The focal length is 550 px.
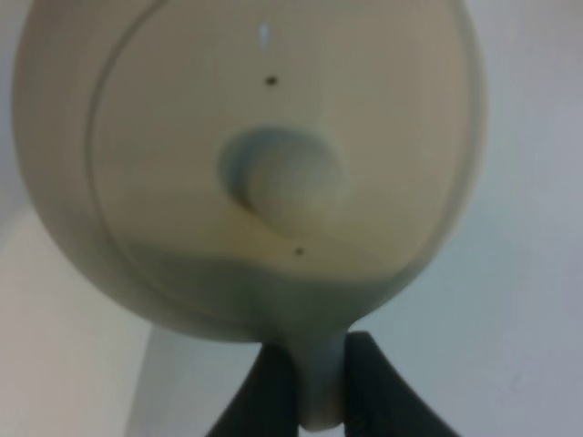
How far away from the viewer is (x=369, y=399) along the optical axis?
89 millimetres

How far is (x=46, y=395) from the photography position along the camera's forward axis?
0.891 feet

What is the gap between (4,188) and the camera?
0.649 feet

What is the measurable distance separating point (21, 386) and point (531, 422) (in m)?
0.29

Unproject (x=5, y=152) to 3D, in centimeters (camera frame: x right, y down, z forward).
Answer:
(-10.0, -2.3, 19.5)

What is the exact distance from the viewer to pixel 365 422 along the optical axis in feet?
0.29

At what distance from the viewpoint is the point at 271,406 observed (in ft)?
0.29

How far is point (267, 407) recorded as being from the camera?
0.09 metres

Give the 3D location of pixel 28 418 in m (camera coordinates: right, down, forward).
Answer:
(-0.125, 0.094, 0.265)

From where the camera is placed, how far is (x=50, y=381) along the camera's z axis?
27.0 centimetres

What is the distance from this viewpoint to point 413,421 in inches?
3.20

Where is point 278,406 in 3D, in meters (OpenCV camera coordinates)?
(-0.002, 0.030, 0.088)

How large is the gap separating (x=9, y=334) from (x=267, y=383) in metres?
0.18

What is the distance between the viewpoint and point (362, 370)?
9.8cm
